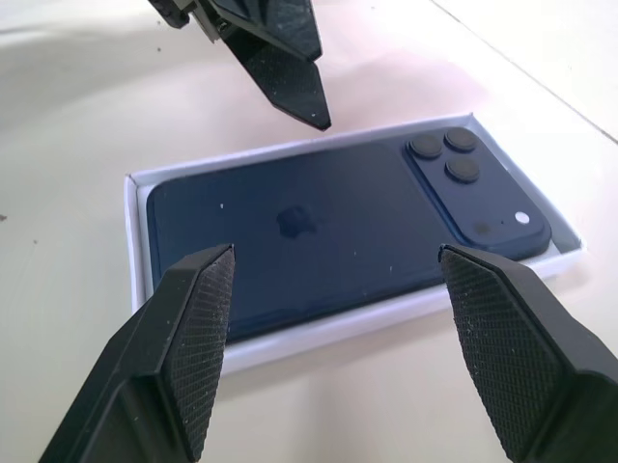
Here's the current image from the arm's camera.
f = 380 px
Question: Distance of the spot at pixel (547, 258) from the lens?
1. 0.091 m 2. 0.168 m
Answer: 2. 0.168 m

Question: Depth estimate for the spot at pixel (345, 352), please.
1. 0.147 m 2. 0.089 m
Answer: 1. 0.147 m

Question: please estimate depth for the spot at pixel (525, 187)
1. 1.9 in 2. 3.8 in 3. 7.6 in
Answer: 3. 7.6 in

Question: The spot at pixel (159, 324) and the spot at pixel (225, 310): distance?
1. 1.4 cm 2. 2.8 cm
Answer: 2. 2.8 cm

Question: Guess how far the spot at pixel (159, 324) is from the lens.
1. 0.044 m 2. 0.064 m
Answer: 2. 0.064 m

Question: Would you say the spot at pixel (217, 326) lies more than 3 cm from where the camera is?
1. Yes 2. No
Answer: 1. Yes

